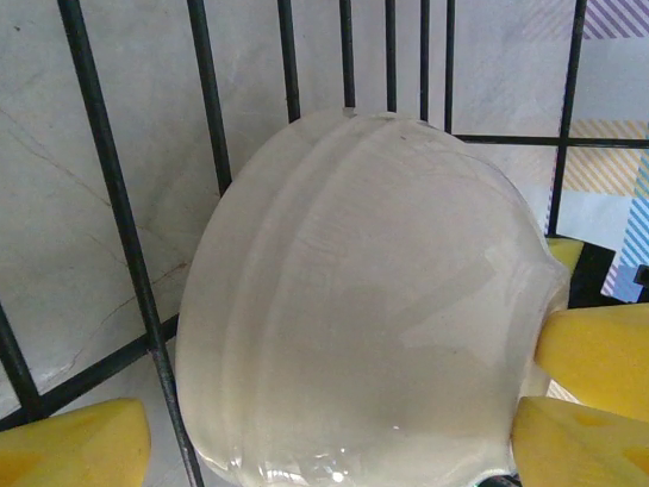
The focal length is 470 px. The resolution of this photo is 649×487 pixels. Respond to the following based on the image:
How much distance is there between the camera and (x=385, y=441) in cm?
8.3

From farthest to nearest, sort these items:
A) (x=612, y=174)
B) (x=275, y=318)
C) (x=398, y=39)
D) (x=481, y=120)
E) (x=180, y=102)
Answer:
(x=612, y=174)
(x=481, y=120)
(x=398, y=39)
(x=180, y=102)
(x=275, y=318)

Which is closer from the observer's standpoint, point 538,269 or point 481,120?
point 538,269

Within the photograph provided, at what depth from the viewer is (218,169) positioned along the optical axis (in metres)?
0.126

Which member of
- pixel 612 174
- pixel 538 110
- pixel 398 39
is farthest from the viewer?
pixel 612 174

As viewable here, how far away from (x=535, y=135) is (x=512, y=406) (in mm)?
380

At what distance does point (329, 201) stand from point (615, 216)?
592 millimetres

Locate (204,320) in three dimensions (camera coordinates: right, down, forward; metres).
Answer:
(-0.023, 0.015, 0.091)

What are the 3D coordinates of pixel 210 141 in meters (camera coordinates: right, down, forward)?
(-0.032, -0.028, 0.129)

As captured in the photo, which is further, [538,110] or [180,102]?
[538,110]

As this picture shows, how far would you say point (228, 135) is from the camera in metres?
0.134

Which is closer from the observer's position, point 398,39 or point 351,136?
point 351,136

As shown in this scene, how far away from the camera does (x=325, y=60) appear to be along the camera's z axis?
16.3 centimetres

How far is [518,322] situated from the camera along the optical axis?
0.308ft

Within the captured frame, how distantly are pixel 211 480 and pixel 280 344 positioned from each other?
9.9 centimetres

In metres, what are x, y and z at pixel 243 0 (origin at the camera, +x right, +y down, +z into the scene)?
(-0.022, -0.067, 0.129)

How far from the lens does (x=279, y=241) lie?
8.8 centimetres

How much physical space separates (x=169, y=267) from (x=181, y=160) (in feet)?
0.095

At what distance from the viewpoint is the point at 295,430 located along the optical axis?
84 millimetres

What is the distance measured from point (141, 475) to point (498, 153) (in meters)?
0.315

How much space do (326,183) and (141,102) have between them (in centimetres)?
5.3

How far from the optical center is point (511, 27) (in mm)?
312

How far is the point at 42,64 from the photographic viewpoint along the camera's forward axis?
0.093m
